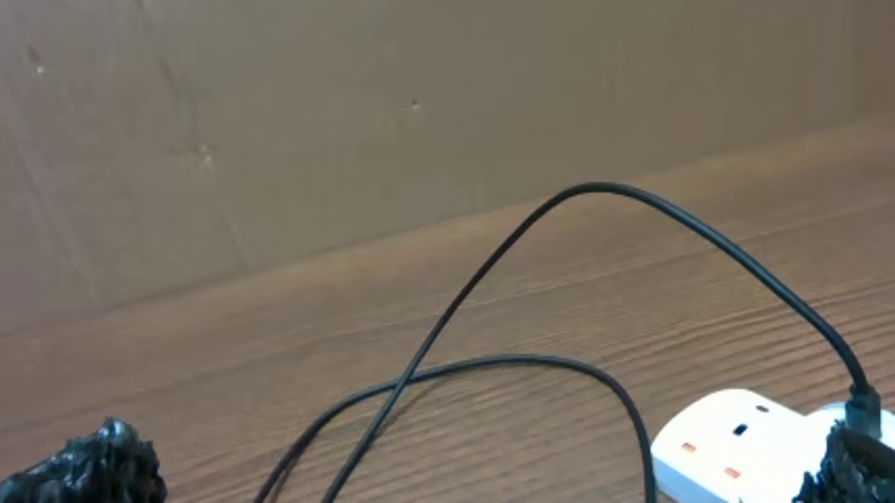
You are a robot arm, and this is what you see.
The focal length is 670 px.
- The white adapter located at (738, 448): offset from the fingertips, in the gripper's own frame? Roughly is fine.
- 10 cm to the right, 14 cm down, 15 cm forward.
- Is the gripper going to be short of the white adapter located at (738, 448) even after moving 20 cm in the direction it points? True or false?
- False.
